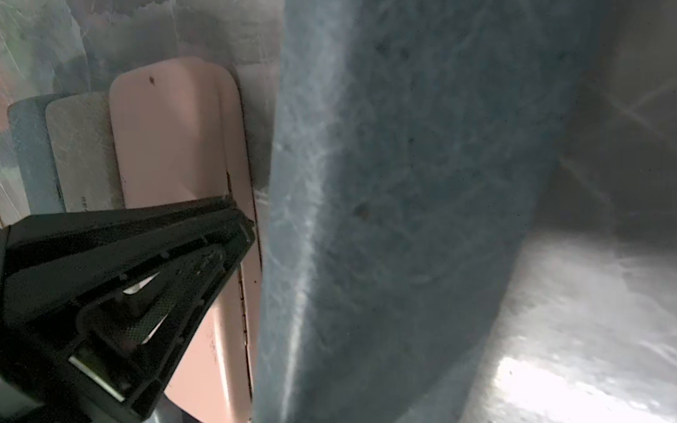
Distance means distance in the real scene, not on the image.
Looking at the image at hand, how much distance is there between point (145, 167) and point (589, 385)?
178 millimetres

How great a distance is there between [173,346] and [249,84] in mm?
106

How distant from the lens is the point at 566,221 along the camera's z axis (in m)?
0.131

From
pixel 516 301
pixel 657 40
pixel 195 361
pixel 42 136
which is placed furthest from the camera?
pixel 42 136

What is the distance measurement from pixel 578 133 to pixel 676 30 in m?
0.025

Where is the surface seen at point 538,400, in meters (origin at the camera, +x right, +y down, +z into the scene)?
(0.060, 0.056, 0.142)

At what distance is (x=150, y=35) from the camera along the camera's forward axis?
0.689ft

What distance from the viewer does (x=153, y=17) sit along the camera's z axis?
206mm

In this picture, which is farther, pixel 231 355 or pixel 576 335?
pixel 231 355

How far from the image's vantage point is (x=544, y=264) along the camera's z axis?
0.443ft

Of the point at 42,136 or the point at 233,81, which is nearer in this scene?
the point at 233,81

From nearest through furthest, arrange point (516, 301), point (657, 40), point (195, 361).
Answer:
point (657, 40)
point (516, 301)
point (195, 361)

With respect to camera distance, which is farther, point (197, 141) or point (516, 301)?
point (197, 141)

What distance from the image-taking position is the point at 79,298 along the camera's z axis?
117mm

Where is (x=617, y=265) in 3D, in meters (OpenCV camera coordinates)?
(0.071, 0.014, 0.126)

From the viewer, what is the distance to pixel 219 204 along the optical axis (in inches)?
5.96

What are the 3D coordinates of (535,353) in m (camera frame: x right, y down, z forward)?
(0.058, 0.041, 0.140)

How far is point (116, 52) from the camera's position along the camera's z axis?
22.8 cm

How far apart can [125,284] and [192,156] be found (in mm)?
58

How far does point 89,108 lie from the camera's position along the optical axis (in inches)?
7.60

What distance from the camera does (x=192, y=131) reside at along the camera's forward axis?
16.1 cm

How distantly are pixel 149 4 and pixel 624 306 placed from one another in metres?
0.222
